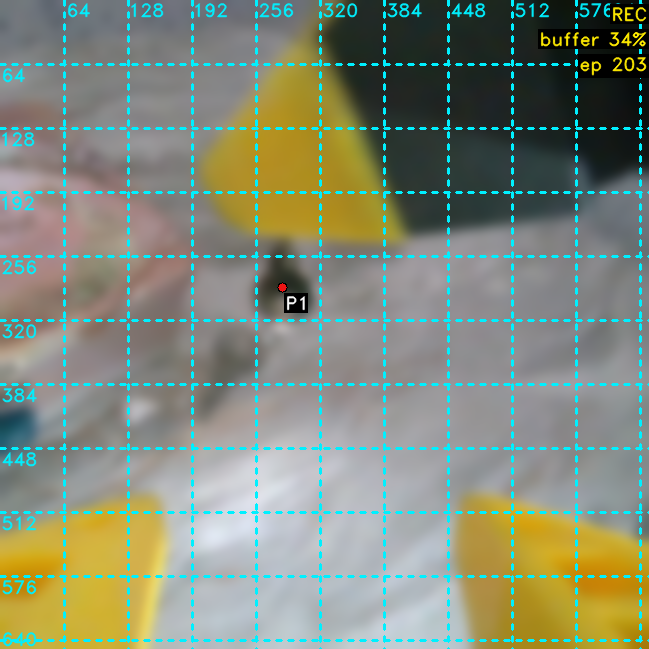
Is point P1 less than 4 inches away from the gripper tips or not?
yep

